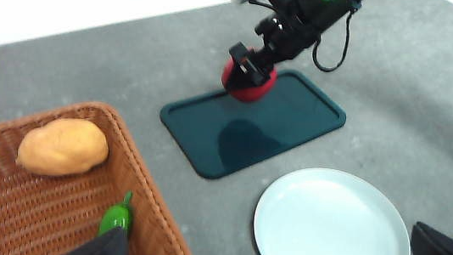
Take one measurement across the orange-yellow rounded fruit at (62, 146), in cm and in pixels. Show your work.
Physical size: about 6.6 cm
Edges: (62, 118), (62, 175)
Apparent size = 175 - 118 = 57 px
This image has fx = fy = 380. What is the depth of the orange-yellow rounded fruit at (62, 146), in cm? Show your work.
Distance = focal length * physical size / apparent size = 380 * 6.6 / 57 = 44.0 cm
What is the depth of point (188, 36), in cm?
76.5
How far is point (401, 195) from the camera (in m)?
0.538
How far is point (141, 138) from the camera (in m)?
0.554
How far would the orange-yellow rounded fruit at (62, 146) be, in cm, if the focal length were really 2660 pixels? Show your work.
Distance = focal length * physical size / apparent size = 2660 * 6.6 / 57 = 308.0 cm
